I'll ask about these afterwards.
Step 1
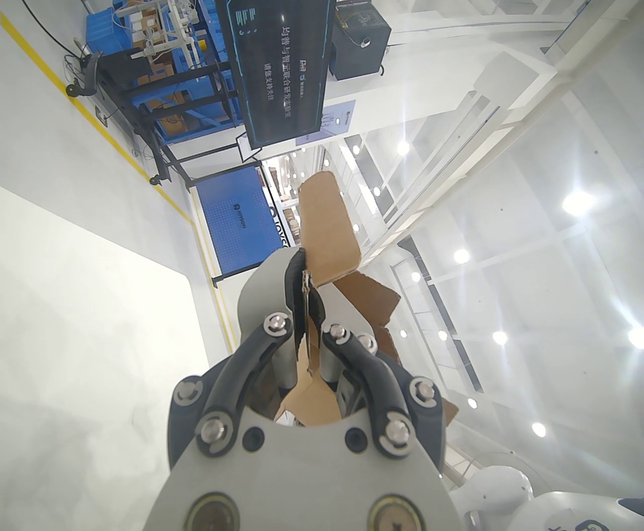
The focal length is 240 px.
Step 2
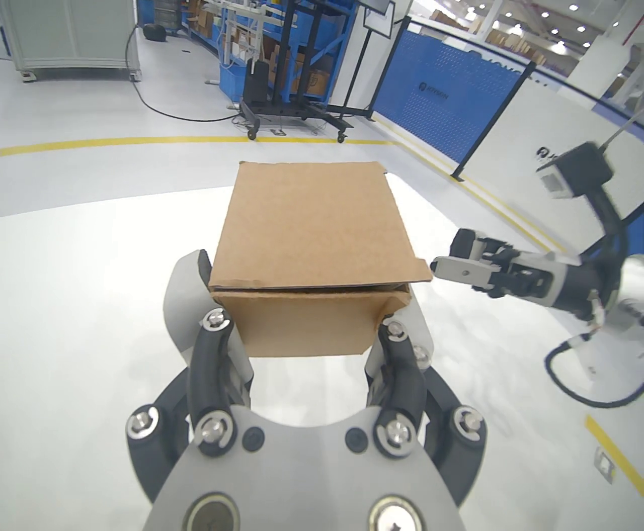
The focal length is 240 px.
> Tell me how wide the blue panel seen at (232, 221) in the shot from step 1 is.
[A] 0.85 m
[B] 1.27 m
[A] 0.85 m
